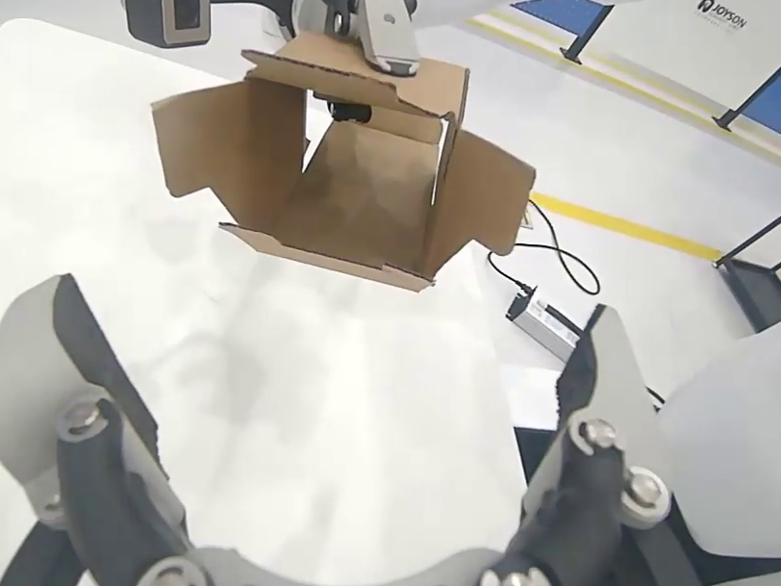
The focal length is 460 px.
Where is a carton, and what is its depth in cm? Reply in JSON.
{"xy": [350, 174], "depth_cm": 25.9}
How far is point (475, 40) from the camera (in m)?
2.680
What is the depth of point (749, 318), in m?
1.925
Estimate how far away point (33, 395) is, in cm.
7.8
